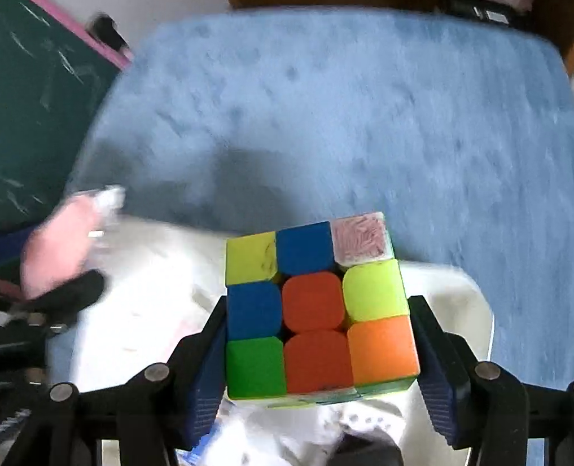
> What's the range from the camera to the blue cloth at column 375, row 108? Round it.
roughly 35 centimetres
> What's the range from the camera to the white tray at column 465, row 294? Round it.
roughly 23 centimetres
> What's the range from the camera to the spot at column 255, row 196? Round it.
roughly 34 centimetres
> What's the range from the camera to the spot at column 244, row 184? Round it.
roughly 35 centimetres
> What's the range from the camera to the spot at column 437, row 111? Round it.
roughly 33 centimetres
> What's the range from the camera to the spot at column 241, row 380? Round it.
roughly 9 centimetres
